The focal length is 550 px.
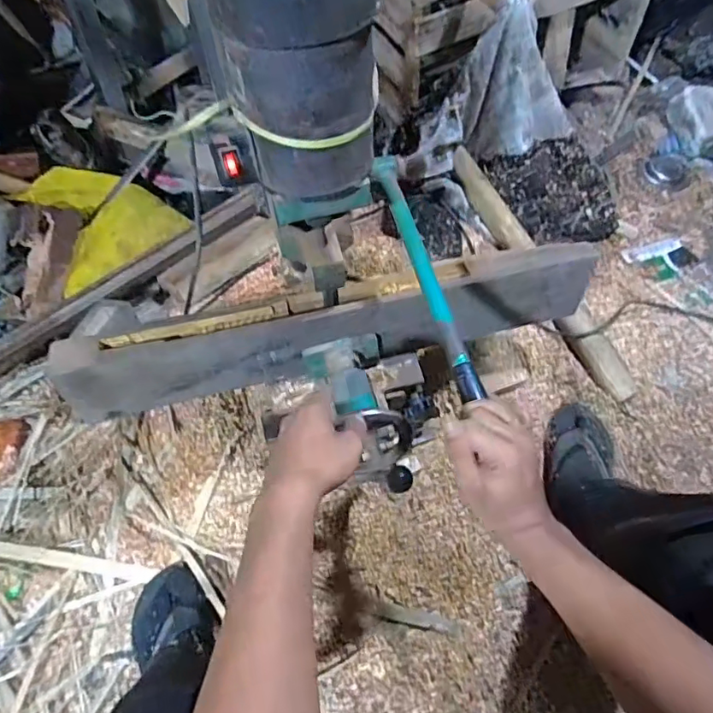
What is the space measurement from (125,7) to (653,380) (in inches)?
54.28

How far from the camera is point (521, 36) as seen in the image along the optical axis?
978 millimetres

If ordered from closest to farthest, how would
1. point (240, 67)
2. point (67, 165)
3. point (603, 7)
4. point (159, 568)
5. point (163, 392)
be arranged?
point (240, 67) → point (163, 392) → point (159, 568) → point (67, 165) → point (603, 7)

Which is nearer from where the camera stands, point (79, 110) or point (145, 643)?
point (145, 643)

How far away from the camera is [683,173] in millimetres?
1337

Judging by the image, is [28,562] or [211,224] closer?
[28,562]

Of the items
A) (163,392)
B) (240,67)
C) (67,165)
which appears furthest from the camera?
(67,165)

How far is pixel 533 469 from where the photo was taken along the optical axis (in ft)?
1.55

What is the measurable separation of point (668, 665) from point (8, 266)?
133.5 centimetres

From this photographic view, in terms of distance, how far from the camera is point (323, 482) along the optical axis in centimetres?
40.7

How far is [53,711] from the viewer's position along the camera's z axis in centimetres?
73.3

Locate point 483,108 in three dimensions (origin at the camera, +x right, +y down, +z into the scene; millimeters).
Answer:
(247, -484, 1073)

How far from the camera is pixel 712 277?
1100 millimetres

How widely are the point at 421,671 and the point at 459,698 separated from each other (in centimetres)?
5.6

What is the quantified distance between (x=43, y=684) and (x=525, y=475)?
0.73 meters

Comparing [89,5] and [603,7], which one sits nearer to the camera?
[89,5]

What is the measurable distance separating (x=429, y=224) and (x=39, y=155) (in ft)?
2.93

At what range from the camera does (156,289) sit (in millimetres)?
1130

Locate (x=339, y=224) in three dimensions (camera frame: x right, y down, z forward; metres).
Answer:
(-0.021, -0.163, 0.680)

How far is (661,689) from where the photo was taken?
1.100 feet

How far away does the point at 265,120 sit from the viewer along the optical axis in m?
0.46

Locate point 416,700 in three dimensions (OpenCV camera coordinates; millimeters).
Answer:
(79, 452, 723)

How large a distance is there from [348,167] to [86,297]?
2.200 ft
